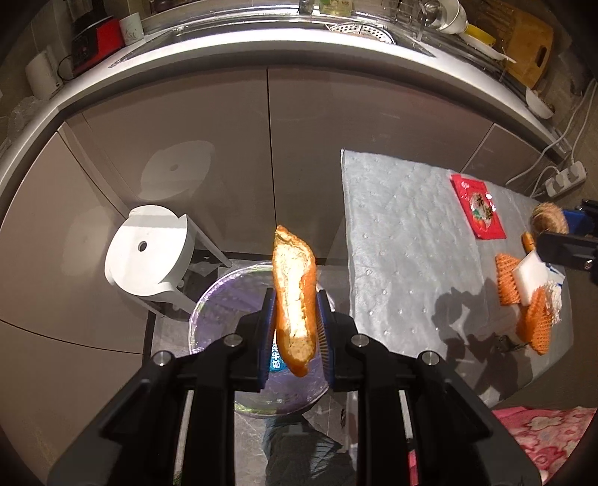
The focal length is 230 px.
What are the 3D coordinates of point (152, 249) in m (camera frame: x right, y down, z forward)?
(-0.393, 0.018, 0.549)

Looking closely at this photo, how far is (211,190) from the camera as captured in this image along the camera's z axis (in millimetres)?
570

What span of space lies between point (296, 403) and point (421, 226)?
32.7 centimetres

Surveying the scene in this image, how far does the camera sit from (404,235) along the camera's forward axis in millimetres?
265

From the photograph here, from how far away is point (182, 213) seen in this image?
0.673m

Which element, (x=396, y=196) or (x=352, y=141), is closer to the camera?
(x=396, y=196)

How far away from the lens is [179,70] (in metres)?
0.267

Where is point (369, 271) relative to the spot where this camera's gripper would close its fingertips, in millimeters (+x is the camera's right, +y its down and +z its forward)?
(82, -4, 113)

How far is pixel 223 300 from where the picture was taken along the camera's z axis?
0.417m

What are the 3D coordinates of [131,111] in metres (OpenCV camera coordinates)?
(-0.333, -0.269, 0.323)

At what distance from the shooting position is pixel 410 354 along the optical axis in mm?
199

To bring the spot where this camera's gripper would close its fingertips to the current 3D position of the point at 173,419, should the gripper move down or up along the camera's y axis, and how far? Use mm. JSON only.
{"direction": "down", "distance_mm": 22}

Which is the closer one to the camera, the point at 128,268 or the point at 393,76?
the point at 393,76

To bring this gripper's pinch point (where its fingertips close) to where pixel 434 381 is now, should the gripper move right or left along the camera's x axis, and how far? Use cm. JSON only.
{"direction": "right", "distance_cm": 4.5}

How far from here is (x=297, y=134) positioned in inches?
15.93

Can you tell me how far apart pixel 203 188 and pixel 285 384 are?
0.505m

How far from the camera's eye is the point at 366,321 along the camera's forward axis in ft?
0.715

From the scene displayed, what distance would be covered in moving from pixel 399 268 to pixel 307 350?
18.4cm

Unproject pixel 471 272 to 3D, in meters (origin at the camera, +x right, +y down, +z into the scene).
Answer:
(0.237, 0.040, 0.242)

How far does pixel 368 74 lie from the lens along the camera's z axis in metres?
0.278

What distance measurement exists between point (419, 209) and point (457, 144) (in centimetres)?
24.1

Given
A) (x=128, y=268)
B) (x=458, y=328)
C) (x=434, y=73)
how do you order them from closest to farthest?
(x=458, y=328), (x=434, y=73), (x=128, y=268)

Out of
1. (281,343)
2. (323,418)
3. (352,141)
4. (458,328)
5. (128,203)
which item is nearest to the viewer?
(281,343)

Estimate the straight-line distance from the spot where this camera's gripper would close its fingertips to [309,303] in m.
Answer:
0.021

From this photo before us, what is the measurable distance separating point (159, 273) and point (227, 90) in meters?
0.460

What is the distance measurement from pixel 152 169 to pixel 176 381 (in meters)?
0.583

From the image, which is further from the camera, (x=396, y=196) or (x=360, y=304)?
(x=396, y=196)
